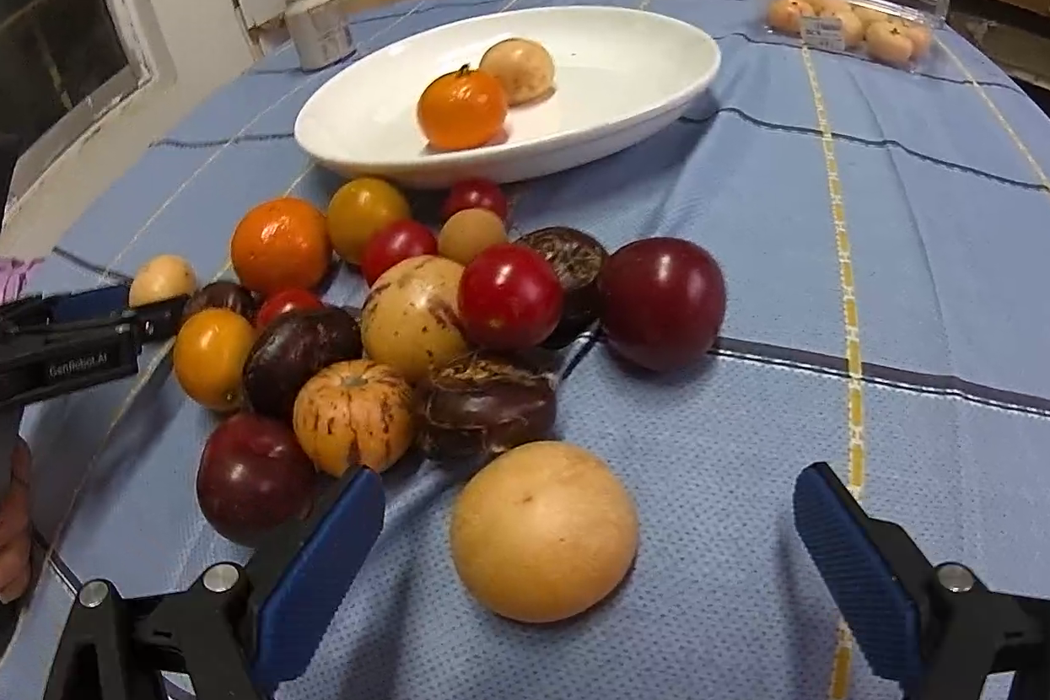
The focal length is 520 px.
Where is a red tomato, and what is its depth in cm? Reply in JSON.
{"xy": [508, 287], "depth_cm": 14.1}
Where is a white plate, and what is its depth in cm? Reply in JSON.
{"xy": [630, 70], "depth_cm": 31.5}
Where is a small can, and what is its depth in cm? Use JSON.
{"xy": [316, 20], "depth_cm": 41.3}
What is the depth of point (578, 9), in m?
0.35
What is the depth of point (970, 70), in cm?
33.2
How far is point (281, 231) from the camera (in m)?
0.19
